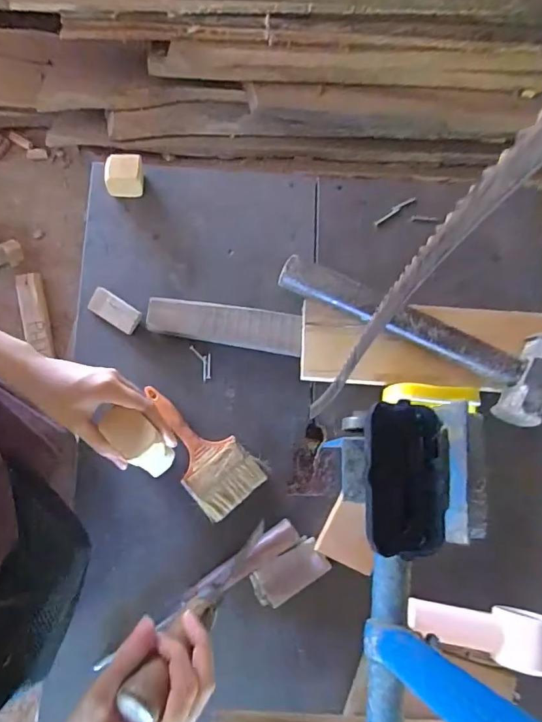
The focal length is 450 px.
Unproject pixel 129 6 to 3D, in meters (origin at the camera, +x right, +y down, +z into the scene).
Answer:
(-0.374, -0.869, 1.242)

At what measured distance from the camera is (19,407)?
439 millimetres

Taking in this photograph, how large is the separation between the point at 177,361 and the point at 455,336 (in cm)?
34.8

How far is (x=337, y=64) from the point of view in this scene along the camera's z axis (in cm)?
134.4

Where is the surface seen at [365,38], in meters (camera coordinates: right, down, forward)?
(0.211, -0.784, 1.329)

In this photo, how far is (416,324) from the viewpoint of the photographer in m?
0.604

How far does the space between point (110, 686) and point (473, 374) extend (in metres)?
0.533

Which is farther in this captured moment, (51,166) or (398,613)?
(51,166)

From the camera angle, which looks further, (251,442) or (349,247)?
(349,247)

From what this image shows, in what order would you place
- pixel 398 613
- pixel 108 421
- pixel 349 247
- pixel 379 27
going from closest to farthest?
pixel 398 613
pixel 108 421
pixel 349 247
pixel 379 27

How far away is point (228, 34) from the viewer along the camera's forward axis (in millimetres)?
1303

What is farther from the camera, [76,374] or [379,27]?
[379,27]

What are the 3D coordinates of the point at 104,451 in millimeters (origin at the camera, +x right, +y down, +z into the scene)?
(-160, 89, 405)

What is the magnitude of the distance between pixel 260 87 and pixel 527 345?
3.659ft

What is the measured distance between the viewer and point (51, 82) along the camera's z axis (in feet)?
4.716

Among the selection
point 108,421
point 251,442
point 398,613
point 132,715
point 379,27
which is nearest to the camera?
point 132,715

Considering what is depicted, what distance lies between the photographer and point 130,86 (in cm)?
141.3

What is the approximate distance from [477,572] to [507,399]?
237mm

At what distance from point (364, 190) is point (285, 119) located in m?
0.827

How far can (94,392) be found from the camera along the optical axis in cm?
40.2

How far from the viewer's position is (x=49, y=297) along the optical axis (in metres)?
1.336

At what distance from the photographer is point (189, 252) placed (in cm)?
65.7

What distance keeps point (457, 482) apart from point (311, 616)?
1.126ft
